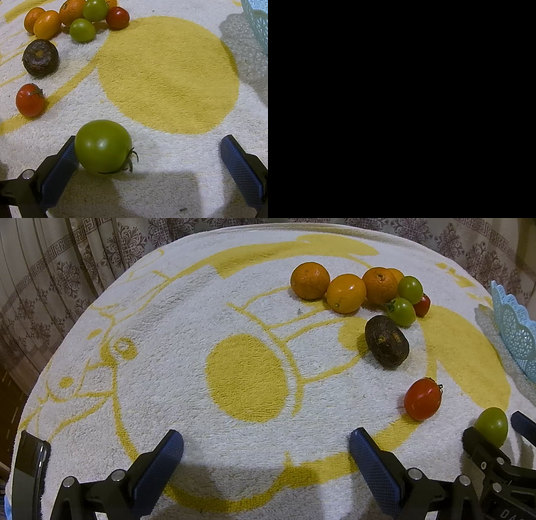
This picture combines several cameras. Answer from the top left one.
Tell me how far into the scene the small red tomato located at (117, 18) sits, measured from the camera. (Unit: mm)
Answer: 177
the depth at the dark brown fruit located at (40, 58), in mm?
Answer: 147
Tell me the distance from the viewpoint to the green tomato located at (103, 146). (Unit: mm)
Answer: 92
